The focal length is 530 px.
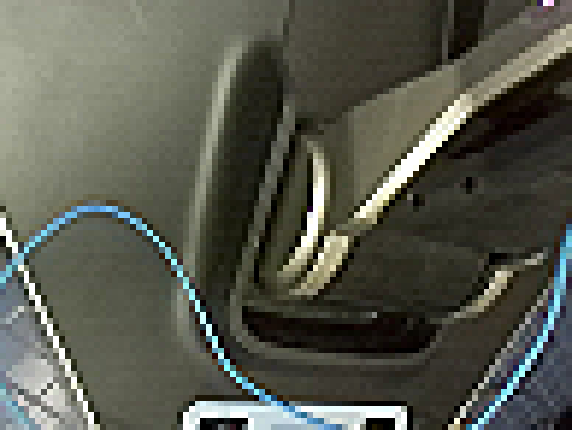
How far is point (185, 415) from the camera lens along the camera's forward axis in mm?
379

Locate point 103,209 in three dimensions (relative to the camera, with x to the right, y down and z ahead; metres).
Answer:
(-0.117, -0.004, 0.337)

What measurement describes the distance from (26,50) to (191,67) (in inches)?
4.04

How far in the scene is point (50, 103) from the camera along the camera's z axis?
327 mm

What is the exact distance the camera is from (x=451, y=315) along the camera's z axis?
403mm

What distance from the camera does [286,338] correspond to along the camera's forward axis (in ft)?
1.33

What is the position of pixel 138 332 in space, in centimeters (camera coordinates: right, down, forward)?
(-10.2, 8.2, 35.9)

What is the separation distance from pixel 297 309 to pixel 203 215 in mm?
139

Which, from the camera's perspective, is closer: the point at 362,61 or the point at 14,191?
the point at 14,191

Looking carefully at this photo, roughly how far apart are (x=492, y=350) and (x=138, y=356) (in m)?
0.35

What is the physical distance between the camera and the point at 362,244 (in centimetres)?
33.0

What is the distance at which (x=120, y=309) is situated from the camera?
35.2cm

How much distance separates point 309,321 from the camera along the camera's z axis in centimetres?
46.3

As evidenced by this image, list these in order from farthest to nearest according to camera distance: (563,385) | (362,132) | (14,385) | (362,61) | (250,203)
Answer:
(563,385) → (14,385) → (362,61) → (250,203) → (362,132)

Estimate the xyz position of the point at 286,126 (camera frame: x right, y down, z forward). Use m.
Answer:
(0.000, -0.058, 0.356)

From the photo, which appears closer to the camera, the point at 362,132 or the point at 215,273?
the point at 362,132

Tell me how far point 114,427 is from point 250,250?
155 mm

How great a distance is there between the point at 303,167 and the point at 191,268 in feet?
0.35

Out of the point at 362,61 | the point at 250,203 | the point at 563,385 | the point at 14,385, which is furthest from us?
the point at 563,385

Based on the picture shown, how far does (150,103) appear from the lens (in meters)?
0.36

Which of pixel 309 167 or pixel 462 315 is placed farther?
pixel 462 315

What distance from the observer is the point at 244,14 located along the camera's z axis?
15.08 inches
